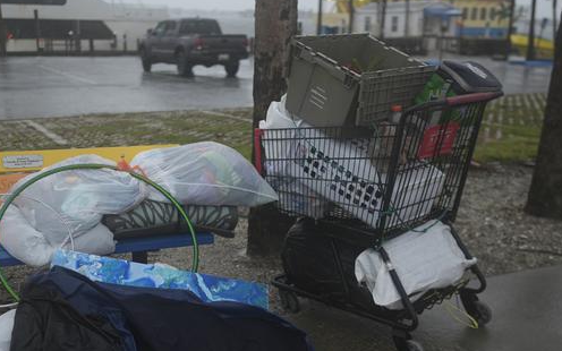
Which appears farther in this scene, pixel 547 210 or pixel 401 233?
pixel 547 210

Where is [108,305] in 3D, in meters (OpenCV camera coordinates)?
(-0.69, 0.52, 2.50)

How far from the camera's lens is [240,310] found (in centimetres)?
271

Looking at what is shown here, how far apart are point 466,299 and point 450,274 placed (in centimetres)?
54

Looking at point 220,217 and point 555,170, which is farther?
point 555,170

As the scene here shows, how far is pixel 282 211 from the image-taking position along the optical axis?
3673mm

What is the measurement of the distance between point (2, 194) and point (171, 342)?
1.66m

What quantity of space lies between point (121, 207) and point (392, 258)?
1.41 m

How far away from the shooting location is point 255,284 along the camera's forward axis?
9.78 ft

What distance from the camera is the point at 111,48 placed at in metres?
40.4

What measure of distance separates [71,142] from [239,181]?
5.91 metres

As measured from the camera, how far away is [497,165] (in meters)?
8.55

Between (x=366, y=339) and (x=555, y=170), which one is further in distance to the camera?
(x=555, y=170)

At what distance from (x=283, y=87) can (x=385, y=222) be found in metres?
1.61

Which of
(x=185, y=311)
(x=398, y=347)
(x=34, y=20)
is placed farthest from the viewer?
(x=34, y=20)

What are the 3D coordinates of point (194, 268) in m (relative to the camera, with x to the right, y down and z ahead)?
(-0.44, 0.47, 3.17)

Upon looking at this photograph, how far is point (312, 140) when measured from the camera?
3.43m

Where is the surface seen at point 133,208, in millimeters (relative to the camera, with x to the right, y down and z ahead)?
(-755, 171, 3231)

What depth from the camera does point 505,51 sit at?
43798mm

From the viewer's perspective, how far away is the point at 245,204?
11.6ft

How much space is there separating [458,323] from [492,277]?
0.92 m

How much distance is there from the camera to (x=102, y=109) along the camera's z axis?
12.7 m

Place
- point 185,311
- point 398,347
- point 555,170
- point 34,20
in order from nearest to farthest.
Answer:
point 185,311, point 398,347, point 555,170, point 34,20
